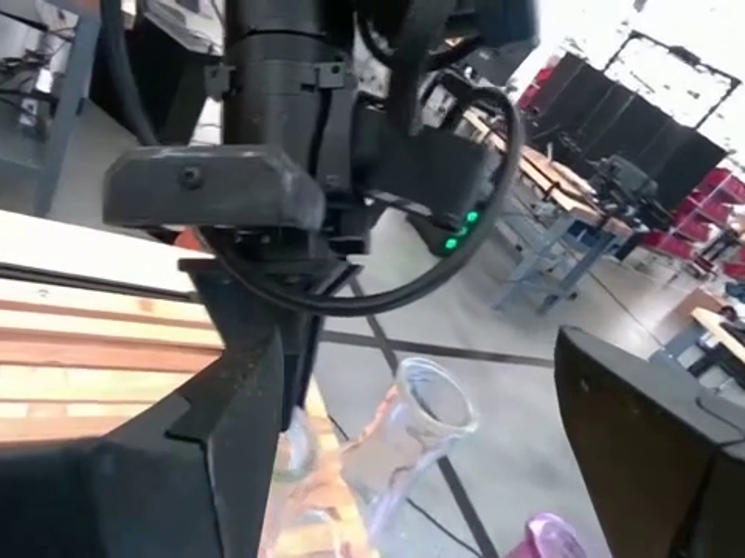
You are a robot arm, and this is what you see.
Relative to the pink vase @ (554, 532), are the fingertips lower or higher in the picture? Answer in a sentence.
The fingertips are higher in the picture.
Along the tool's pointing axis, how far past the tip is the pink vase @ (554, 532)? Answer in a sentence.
Depth-wise, along the approach, the pink vase @ (554, 532) lies in front of the fingers by 64 millimetres.
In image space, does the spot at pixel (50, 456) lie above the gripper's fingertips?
No.
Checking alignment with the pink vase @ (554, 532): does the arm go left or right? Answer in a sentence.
Relative to the end effector, the pink vase @ (554, 532) falls on the right.
